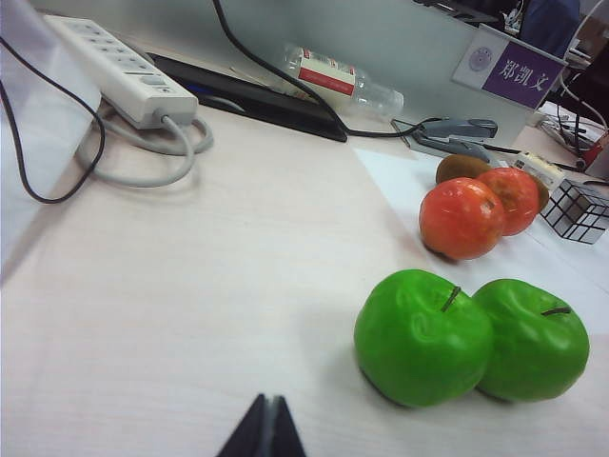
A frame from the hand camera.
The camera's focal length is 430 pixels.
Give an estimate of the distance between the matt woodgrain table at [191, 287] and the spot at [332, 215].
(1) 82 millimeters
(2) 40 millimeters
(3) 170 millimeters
3
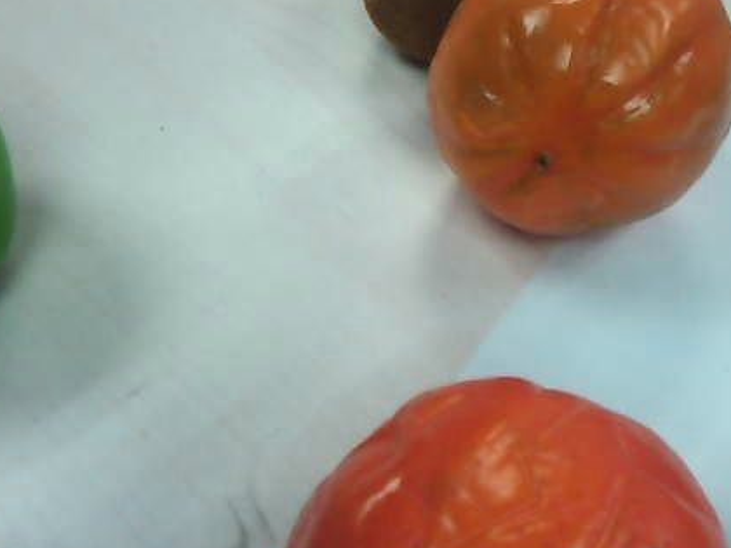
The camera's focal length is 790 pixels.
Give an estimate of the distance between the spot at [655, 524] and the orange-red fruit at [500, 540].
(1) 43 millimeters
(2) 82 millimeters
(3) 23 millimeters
3
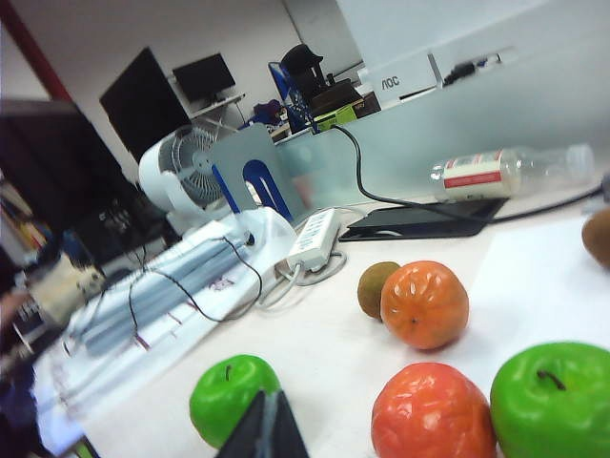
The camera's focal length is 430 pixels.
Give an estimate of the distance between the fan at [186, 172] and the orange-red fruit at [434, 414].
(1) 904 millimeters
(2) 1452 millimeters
1
